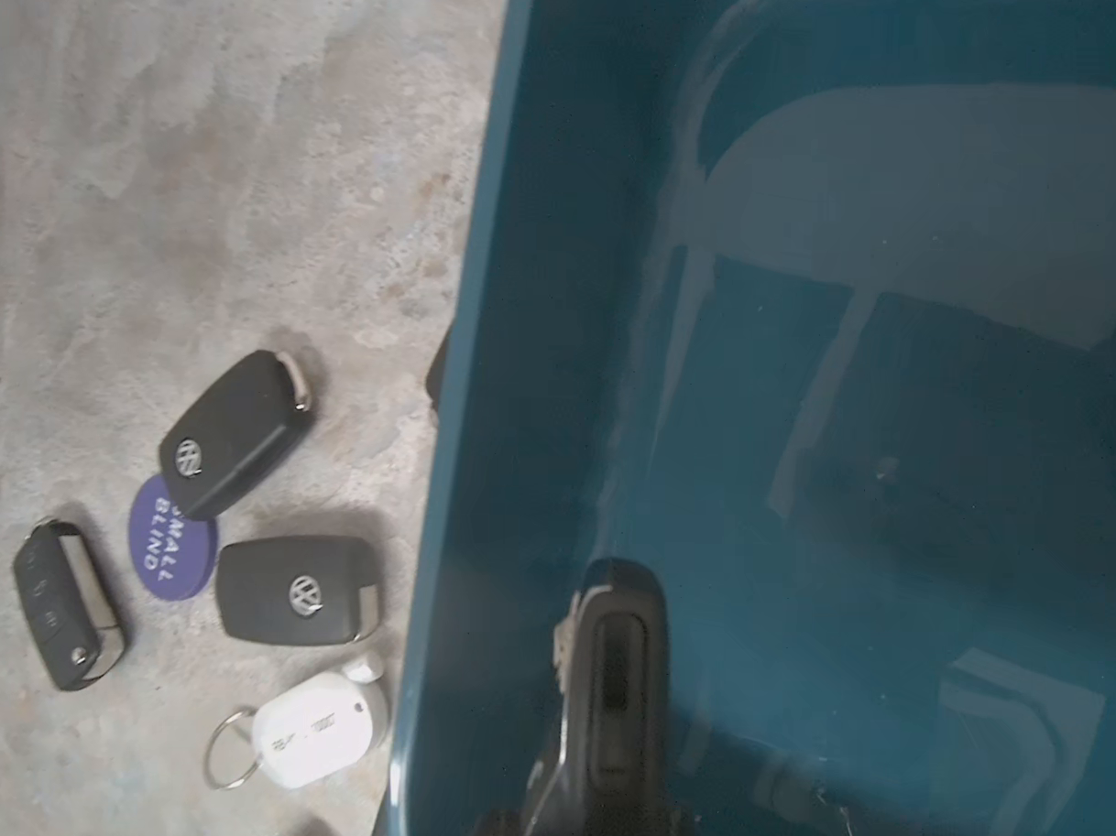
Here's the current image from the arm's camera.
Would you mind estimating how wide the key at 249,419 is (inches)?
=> Approx. 1.5 in
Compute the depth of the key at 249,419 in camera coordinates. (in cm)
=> Approx. 21.8 cm
